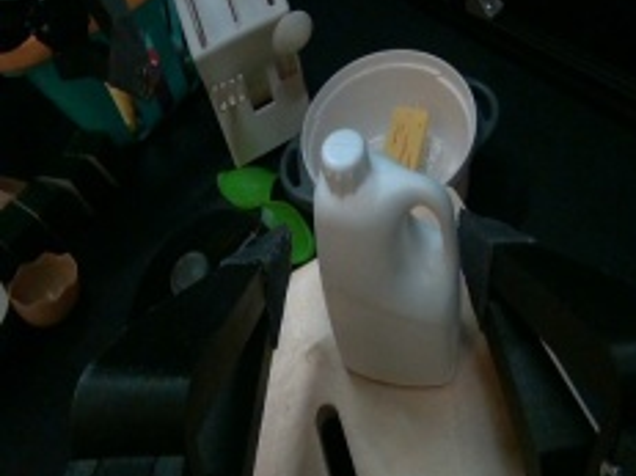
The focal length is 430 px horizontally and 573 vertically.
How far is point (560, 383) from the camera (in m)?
0.110
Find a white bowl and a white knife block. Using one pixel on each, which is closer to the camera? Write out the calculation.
White bowl: at (373, 94), depth ≈ 30.5 cm
White knife block: at (238, 28), depth ≈ 26.9 cm
Depths: 26.9 < 30.5
Closer: white knife block
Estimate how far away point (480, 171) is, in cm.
29.7
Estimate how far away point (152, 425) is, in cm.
6.9
